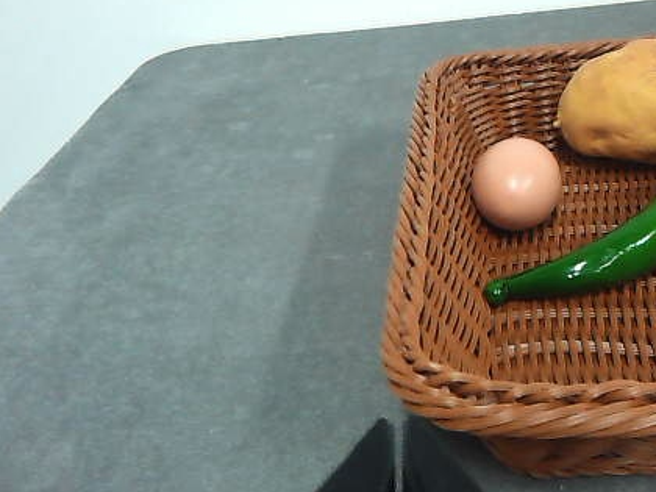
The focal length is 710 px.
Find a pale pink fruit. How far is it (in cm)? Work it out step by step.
Pixel: (519, 181)
Edge pixels: (516, 138), (516, 230)
Span in pixels = 230 − 138 = 92 px
True span ≈ 4.6 cm
Depth = focal length × true span / span in pixels = 710 × 4.6 / 92 = 35.5 cm
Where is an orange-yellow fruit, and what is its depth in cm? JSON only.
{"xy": [652, 97], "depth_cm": 35.6}
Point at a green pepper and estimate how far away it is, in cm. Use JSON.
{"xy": [634, 235], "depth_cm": 30.4}
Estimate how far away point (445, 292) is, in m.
0.27
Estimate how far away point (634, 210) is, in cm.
36.4
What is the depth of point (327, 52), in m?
0.67
